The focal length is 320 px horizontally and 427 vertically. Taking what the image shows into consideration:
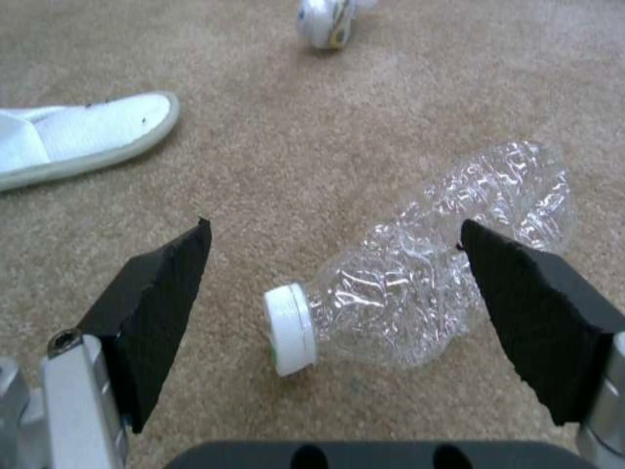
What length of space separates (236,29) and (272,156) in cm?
27.9

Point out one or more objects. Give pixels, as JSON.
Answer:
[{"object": "crushed clear bottle", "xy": [422, 273]}]

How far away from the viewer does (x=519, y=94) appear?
351 millimetres

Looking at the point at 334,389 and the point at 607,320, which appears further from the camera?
the point at 334,389

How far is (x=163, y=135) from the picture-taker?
0.990 feet

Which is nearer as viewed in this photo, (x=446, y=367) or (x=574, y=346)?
(x=574, y=346)

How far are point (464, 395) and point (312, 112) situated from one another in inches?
10.06

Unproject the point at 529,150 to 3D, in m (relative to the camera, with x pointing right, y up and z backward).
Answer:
(0.137, 0.039, -0.199)

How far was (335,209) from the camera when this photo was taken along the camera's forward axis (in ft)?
0.84

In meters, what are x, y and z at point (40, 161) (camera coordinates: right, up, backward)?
(-0.240, 0.047, -0.273)

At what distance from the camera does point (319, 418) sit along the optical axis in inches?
6.47

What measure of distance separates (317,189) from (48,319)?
20.1 cm

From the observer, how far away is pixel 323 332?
17.1 cm

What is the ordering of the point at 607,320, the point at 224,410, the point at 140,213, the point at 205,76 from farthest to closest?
1. the point at 205,76
2. the point at 140,213
3. the point at 224,410
4. the point at 607,320

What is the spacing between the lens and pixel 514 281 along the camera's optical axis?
100 millimetres

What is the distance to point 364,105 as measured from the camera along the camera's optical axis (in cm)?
35.1

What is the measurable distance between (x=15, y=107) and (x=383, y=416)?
1.555 ft

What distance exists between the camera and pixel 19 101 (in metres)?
0.38
